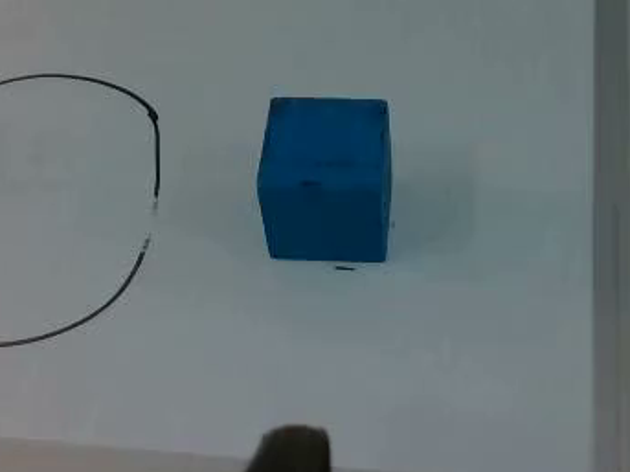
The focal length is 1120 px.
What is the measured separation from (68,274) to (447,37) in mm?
213

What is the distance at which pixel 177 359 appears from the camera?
444mm

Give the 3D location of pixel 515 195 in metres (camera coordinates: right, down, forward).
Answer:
(0.086, -0.017, 0.476)

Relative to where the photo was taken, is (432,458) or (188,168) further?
(188,168)

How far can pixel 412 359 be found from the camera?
432mm

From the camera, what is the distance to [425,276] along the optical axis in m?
0.455

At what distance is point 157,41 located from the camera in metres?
0.564

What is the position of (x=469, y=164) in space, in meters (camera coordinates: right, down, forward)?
(0.068, -0.032, 0.490)

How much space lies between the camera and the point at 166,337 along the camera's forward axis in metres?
0.451

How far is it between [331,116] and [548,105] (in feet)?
0.388

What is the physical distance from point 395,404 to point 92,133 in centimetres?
20.4

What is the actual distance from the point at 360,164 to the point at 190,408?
0.113 meters

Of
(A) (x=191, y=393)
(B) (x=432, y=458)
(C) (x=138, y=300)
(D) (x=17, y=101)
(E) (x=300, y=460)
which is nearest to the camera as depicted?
(E) (x=300, y=460)

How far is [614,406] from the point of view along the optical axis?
411 mm

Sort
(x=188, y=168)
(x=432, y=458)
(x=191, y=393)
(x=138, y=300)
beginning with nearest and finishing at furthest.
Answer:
(x=432, y=458) < (x=191, y=393) < (x=138, y=300) < (x=188, y=168)

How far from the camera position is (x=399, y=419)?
41.6 centimetres

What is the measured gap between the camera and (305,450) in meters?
0.110

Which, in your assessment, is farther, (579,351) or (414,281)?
(414,281)

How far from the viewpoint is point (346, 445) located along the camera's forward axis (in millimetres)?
412

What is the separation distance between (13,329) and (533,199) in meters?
0.221

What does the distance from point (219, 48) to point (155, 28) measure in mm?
39

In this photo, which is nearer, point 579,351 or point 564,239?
point 579,351

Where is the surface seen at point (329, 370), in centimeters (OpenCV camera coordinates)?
(0.6, 5.2, 43.3)
